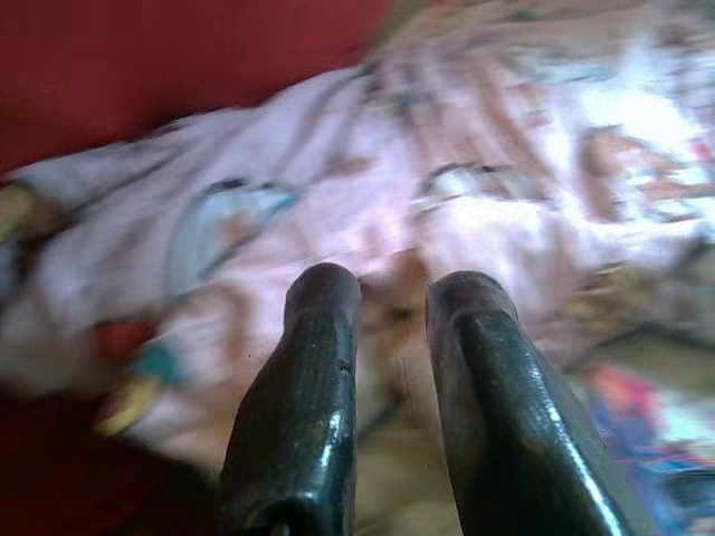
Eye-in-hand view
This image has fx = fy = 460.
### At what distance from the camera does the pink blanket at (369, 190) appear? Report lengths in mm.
511 millimeters.

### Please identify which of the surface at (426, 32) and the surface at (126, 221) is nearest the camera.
The surface at (126, 221).

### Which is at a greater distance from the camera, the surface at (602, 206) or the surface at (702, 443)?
The surface at (602, 206).

